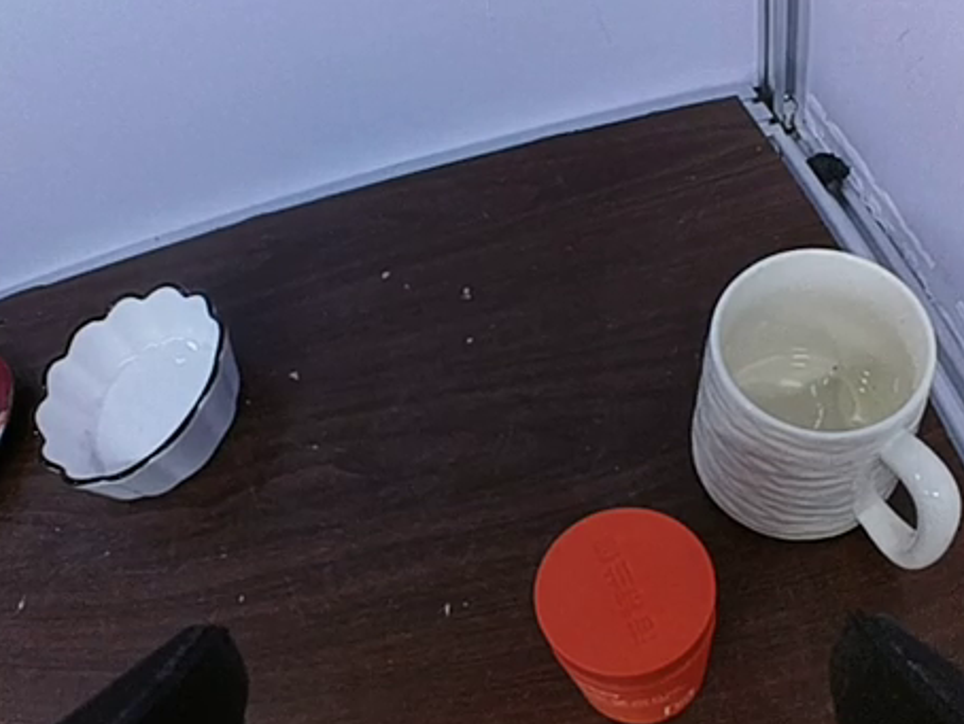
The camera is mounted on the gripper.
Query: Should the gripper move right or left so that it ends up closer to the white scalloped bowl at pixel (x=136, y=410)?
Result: left
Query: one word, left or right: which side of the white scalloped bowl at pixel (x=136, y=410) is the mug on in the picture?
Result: right
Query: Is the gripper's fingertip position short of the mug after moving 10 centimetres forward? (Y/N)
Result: Y
